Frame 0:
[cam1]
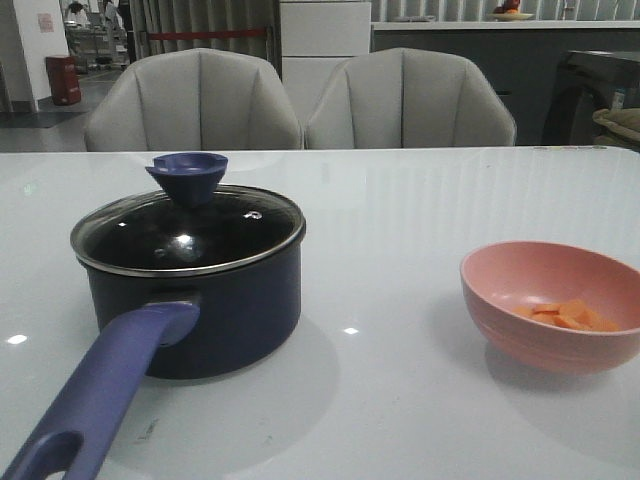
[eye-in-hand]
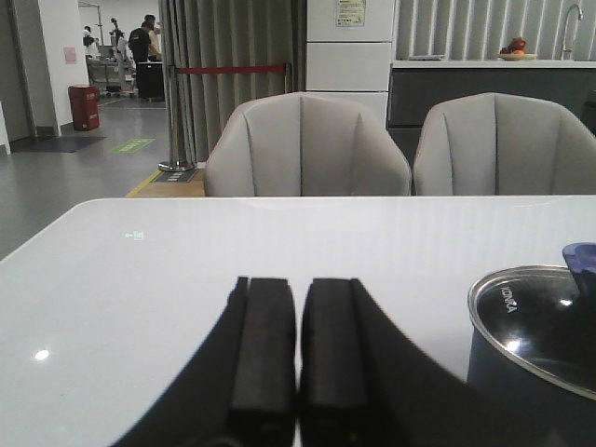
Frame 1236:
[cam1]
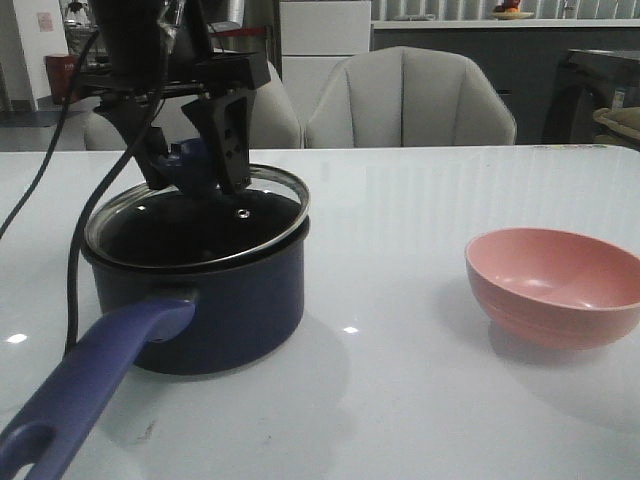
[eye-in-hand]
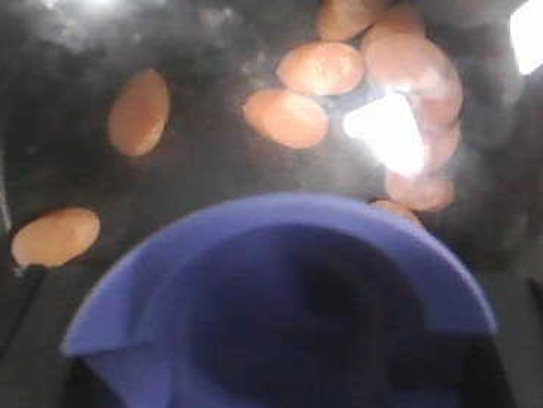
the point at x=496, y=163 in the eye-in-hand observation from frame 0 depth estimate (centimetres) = 117.8
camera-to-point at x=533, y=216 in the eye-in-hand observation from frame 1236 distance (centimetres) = 21.3
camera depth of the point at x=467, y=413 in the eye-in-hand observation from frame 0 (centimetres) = 6.8
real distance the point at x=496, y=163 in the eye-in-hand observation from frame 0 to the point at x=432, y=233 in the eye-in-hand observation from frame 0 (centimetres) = 57.7
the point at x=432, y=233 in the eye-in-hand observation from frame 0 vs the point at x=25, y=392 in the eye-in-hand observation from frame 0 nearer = point at x=25, y=392 in the eye-in-hand observation from frame 0
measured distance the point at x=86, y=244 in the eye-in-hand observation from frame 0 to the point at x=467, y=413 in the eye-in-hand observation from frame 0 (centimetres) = 67.7
